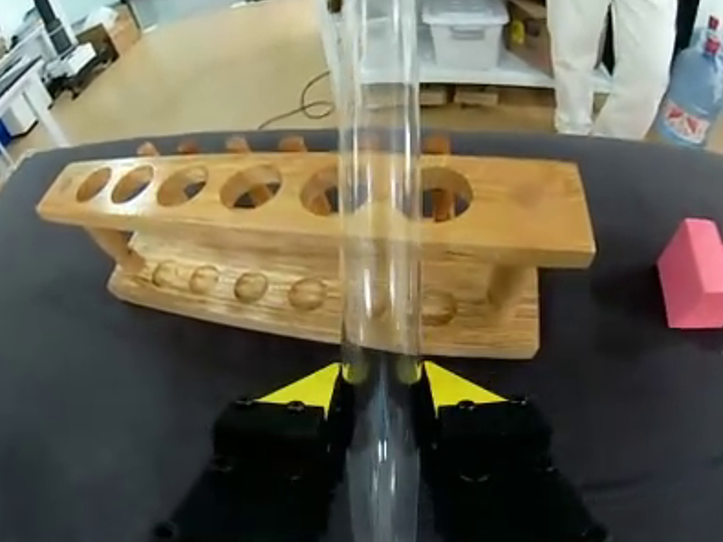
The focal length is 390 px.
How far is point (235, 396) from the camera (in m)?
0.158
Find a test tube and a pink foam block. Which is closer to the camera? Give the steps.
Test tube: pixel (377, 66), depth ≈ 9.6 cm
Pink foam block: pixel (720, 284), depth ≈ 12.7 cm
Depths: 9.6 < 12.7
Closer: test tube
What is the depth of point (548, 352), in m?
0.158
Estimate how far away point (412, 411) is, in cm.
9.5
